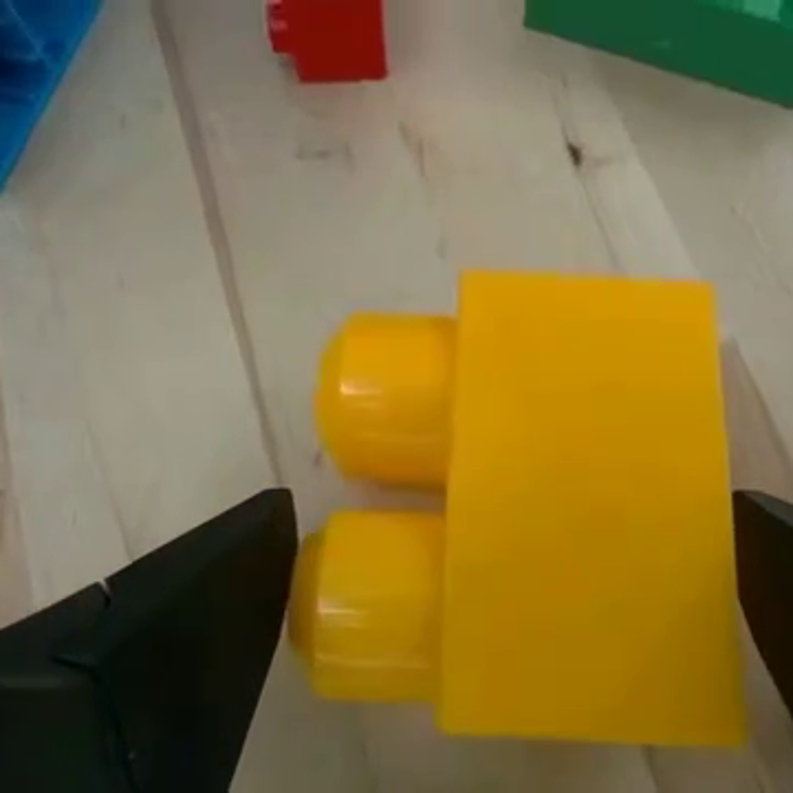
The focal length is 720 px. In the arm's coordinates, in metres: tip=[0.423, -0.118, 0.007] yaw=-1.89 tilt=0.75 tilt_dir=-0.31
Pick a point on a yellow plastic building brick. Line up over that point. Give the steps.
Yellow plastic building brick: at (571, 512)
Going straight down, the gripper lands at: (519, 527)
Error right in the image: about 0.006 m
Error up in the image: about -0.001 m
Image right, in the arm's axes = (cos(yaw), sin(yaw)) = (cos(-1.89), sin(-1.89)) = (-0.314, -0.949)
Image up, in the arm's axes = (-sin(yaw), cos(yaw)) = (0.949, -0.314)
Move = error right * image right + error up * image up = 0.006 * (-0.314, -0.949) + (-0.001) * (0.949, -0.314) = (-0.003, -0.005) m
New position = tip + move = (0.423, -0.118) + (-0.003, -0.005) = (0.420, -0.123) m
Length of the move = sqrt((-0.003)^2 + (-0.005)^2) = 0.006 m
Lined up before moving (within 0.02 m)? 0.006 < 0.02, so yes
